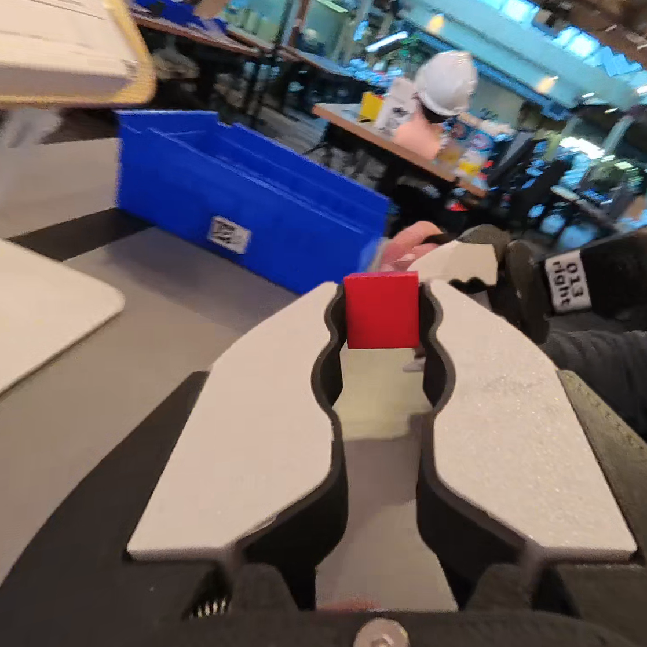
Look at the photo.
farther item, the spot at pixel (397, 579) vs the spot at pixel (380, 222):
The spot at pixel (380, 222)
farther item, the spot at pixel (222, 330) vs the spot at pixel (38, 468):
The spot at pixel (222, 330)
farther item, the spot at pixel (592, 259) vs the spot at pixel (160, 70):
The spot at pixel (160, 70)
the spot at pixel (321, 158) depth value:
398.5 centimeters
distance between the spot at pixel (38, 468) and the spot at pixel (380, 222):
52.0 centimeters
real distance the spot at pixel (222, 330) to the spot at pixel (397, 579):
25.3 centimeters
